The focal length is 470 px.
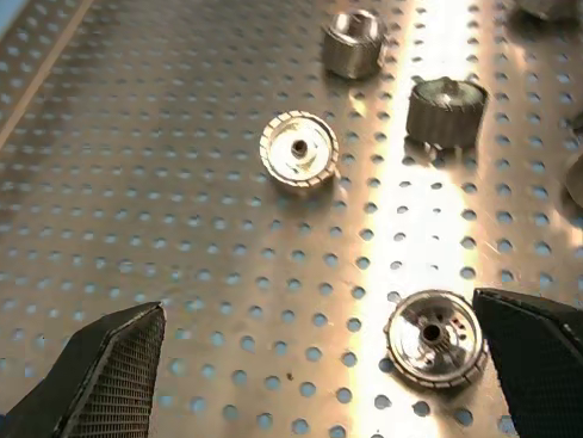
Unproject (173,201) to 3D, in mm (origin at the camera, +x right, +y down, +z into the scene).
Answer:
(-69, -10, 274)

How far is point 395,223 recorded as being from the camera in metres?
0.239

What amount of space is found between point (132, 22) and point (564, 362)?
387mm

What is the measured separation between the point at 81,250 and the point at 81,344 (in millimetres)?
212

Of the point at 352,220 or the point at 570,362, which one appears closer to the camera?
the point at 570,362

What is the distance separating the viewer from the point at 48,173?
1.007ft

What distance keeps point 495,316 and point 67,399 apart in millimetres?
81

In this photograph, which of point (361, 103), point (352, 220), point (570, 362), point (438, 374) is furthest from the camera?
point (361, 103)

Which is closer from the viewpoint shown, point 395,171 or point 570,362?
point 570,362

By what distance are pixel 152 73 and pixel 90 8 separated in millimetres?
104

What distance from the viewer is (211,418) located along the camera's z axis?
0.660 feet

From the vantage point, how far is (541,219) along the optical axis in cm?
22.6

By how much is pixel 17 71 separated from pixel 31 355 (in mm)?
212

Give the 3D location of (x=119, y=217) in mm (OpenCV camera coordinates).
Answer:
(-103, 0, 277)

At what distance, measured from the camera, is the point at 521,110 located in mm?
261

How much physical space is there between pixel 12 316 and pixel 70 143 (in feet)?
0.410

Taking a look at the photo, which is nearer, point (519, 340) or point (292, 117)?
point (519, 340)

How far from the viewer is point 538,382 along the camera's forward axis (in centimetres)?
8.1

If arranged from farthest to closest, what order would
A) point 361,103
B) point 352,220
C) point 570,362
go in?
point 361,103, point 352,220, point 570,362

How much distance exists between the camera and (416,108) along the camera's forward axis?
247 millimetres

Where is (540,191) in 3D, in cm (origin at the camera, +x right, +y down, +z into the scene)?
(12.2, -1.3, 23.4)

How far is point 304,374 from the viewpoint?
0.675ft

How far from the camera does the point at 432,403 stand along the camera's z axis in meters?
0.190
